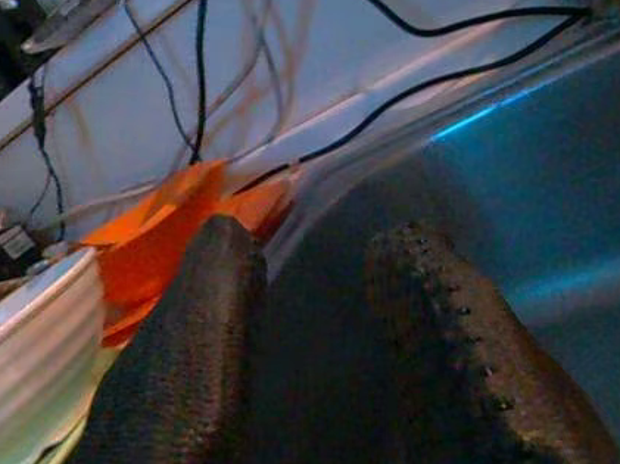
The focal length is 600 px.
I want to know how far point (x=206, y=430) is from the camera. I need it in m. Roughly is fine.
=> The camera is 0.06 m from point (x=206, y=430).
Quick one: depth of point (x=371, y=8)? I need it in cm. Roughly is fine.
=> Its depth is about 53 cm.
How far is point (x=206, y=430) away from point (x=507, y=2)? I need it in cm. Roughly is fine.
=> Around 51 cm, point to point.
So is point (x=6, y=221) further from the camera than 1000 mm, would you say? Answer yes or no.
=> No
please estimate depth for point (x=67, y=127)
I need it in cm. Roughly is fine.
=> Somewhere near 71 cm.
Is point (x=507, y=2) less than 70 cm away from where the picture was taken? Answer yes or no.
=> Yes
